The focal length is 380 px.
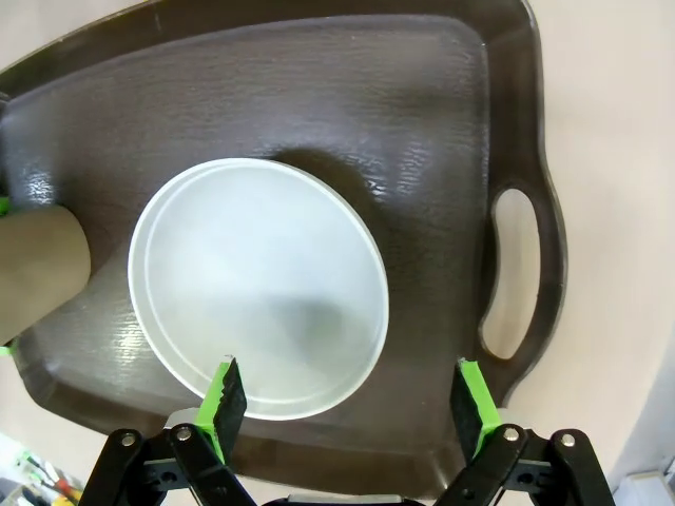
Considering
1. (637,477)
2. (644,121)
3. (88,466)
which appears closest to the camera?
(644,121)

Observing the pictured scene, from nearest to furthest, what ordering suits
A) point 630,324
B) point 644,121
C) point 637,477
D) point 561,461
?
point 561,461 → point 644,121 → point 630,324 → point 637,477

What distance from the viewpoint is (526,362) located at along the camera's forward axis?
0.164 metres

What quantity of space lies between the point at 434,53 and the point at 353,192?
0.078m

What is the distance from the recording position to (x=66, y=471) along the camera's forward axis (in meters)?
0.340

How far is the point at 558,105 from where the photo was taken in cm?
15.4

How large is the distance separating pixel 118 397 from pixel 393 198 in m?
0.260

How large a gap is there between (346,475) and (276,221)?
0.166m

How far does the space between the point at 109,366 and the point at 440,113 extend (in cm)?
28.2

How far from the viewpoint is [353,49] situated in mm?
161

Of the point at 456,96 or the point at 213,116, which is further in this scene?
the point at 213,116

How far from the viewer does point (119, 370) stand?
0.248 meters

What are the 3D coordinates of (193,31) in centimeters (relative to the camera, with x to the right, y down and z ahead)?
(-7.6, -11.9, 16.4)

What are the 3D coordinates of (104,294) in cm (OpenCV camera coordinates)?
(-16.0, 2.3, 22.8)

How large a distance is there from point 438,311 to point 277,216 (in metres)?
0.095

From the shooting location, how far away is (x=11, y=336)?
0.158 metres

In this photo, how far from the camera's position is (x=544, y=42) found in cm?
14.6

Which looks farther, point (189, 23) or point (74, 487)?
point (74, 487)

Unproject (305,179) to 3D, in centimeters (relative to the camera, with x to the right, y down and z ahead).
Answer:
(-1.2, -2.8, 13.1)

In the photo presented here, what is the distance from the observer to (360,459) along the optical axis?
0.227m

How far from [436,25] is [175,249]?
0.528 feet

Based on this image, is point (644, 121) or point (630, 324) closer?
point (644, 121)

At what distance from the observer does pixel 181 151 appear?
0.189 metres
